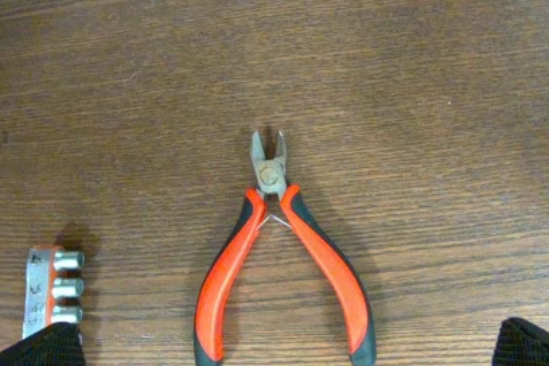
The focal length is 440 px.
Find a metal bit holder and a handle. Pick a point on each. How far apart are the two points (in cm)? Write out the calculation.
Metal bit holder: at (55, 283), depth ~ 19.6 cm
Handle: at (337, 268), depth ~ 18.1 cm
Offset across the image ~ 12.6 cm
Depth offset = 19.6 - 18.1 = 1.5 cm
Distance = sqrt(offset across the image**2 + depth offset**2) = sqrt(12.6**2 + 1.5**2) = 12.7 cm
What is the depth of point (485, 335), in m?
0.181
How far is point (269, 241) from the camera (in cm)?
19.9
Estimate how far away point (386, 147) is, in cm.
19.8
